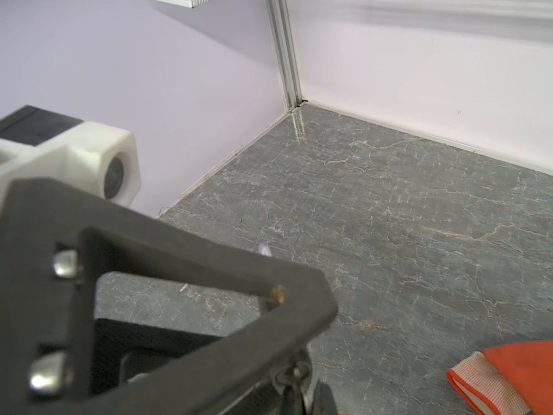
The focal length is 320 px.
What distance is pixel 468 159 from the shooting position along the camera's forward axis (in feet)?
1.729

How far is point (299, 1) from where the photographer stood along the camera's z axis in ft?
2.214

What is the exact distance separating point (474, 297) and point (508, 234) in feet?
0.364

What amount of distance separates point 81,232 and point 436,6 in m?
0.600

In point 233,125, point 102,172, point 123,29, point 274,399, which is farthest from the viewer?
point 233,125

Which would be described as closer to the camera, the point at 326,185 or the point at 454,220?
the point at 454,220

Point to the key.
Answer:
[299, 375]

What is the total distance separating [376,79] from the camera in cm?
63.9

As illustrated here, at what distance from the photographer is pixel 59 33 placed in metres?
0.479

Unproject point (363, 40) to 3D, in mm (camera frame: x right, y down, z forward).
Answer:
(171, -301, 617)

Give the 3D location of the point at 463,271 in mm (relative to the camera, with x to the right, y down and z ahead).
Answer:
(245, 78, 393)

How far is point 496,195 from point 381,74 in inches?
12.15

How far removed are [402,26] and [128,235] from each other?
24.29 inches

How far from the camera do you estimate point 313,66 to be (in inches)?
28.99

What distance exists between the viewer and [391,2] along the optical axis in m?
0.547

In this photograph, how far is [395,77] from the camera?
23.88 inches

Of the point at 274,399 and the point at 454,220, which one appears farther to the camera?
the point at 454,220

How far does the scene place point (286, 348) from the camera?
0.252 feet
